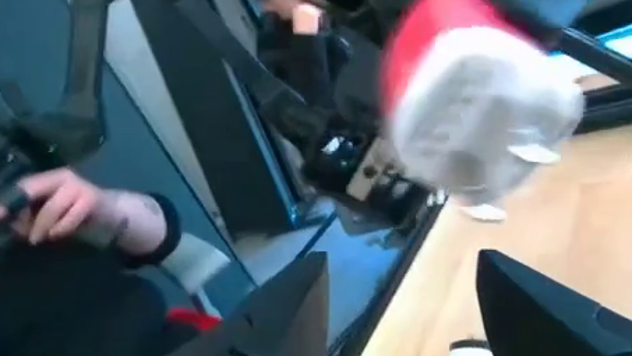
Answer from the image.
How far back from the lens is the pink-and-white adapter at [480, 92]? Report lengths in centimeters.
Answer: Roughly 7.5 cm.
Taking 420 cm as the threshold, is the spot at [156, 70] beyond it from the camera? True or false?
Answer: false
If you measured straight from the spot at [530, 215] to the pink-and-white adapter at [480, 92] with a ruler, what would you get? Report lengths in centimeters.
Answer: approx 35.8 cm
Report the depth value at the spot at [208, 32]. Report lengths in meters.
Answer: Its depth is about 0.618 m.
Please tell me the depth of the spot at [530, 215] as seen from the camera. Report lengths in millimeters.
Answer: Close to 388 mm.
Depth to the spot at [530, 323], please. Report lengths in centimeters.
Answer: It's 7.4 cm away.
